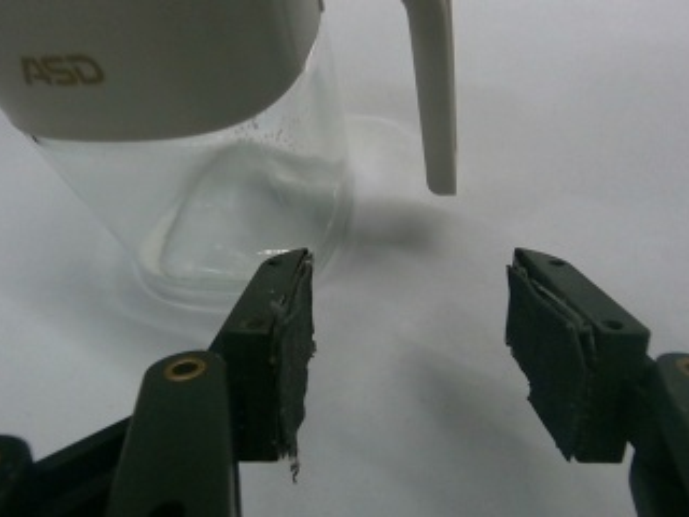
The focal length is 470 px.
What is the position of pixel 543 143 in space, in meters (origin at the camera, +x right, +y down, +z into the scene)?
(0.079, -0.045, 0.180)

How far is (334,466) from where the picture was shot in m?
0.122

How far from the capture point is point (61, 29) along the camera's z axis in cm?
8.2

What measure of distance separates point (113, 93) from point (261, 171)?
102 millimetres

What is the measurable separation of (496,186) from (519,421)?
3.37 inches

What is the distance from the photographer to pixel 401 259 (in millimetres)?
157

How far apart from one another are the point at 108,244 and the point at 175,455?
0.149m

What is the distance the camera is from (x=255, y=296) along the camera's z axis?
0.081m

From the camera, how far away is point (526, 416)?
0.122 metres

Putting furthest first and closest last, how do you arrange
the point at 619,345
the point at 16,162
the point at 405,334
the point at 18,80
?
the point at 16,162, the point at 405,334, the point at 18,80, the point at 619,345

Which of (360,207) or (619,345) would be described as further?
(360,207)

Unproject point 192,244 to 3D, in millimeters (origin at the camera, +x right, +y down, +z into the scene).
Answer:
(-56, -5, 176)

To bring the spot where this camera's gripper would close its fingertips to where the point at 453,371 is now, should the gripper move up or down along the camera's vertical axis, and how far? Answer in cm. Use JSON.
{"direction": "down", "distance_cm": 2.4}

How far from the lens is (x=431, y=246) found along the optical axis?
158mm

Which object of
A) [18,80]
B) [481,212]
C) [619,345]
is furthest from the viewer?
[481,212]

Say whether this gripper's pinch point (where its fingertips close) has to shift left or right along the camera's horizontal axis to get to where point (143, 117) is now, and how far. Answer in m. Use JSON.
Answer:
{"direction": "left", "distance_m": 0.055}

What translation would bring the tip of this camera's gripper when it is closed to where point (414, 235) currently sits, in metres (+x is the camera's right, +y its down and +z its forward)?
(0.009, -0.016, 0.050)

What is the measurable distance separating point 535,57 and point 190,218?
0.170m

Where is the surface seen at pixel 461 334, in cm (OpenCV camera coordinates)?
(3.5, 2.3, 13.8)

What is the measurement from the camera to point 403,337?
14.1 centimetres

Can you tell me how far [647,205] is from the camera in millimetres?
155

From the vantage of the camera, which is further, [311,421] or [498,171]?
[498,171]

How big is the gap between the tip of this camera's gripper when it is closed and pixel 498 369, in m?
0.041

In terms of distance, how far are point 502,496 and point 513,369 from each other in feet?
0.110

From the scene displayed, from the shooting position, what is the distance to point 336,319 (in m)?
0.147

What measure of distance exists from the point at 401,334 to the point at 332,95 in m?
0.126

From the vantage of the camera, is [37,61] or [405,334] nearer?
[37,61]
